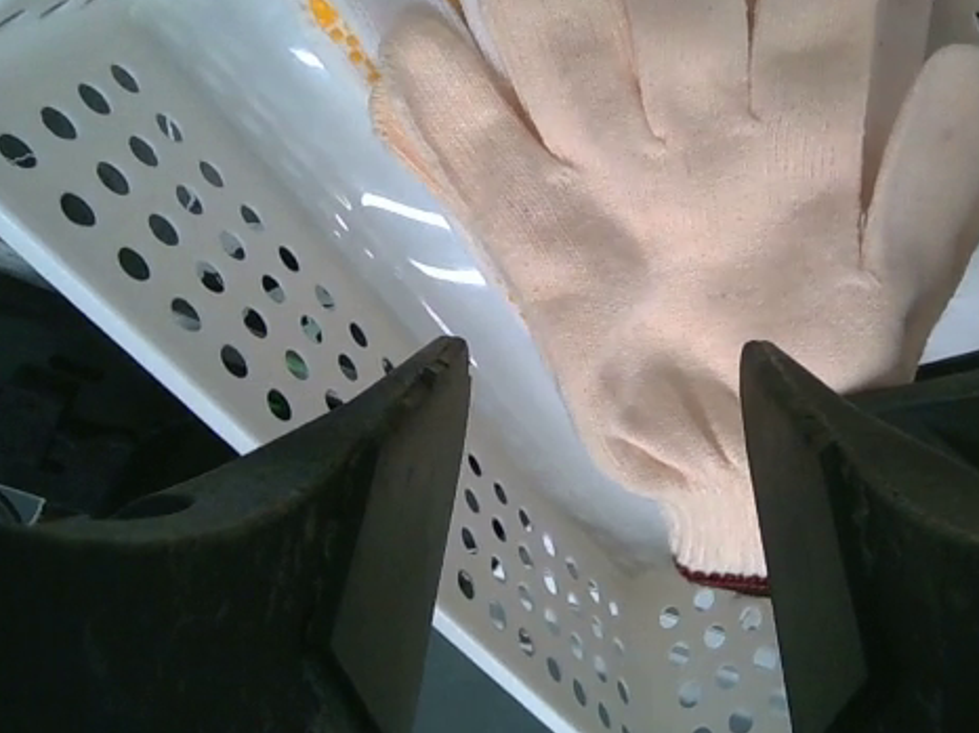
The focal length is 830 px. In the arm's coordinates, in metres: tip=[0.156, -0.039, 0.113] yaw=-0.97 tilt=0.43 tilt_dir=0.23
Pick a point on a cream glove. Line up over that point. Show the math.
Cream glove: at (662, 194)
Where the gripper would land: (562, 203)
Gap right in the picture ≈ 0.026 m
Gap up in the picture ≈ 0.001 m
Picture right, in the arm's axes = (cos(yaw), sin(yaw)) = (cos(-0.97), sin(-0.97)) = (0.565, -0.825)
Picture up, in the arm's axes = (-sin(yaw), cos(yaw)) = (0.825, 0.565)
Move = gap right × picture right + gap up × picture up = 0.026 × (0.565, -0.825) + 0.001 × (0.825, 0.565) = (0.016, -0.021) m
Target = tip + move = (0.156, -0.039) + (0.016, -0.021) = (0.172, -0.060) m
Length of the move = √(0.016² + (-0.021)²) = 0.026 m
Lined up already (within 0.02 m)? 0.026 ≥ 0.02, so no
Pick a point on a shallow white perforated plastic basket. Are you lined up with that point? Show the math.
Shallow white perforated plastic basket: at (154, 141)
Where the gripper would land: (562, 203)
Gap right in the picture ≈ -0.097 m
Gap up in the picture ≈ 0.020 m
Picture right, in the arm's axes = (cos(yaw), sin(yaw)) = (cos(-0.97), sin(-0.97)) = (0.565, -0.825)
Picture up, in the arm's axes = (-sin(yaw), cos(yaw)) = (0.825, 0.565)
Move = gap right × picture right + gap up × picture up = -0.097 × (0.565, -0.825) + 0.020 × (0.825, 0.565) = (-0.038, 0.091) m
Target = tip + move = (0.156, -0.039) + (-0.038, 0.091) = (0.118, 0.052) m
Length of the move = √((-0.038)² + 0.091²) = 0.099 m
Lined up (within 0.02 m)? 0.099 ≥ 0.02, so no
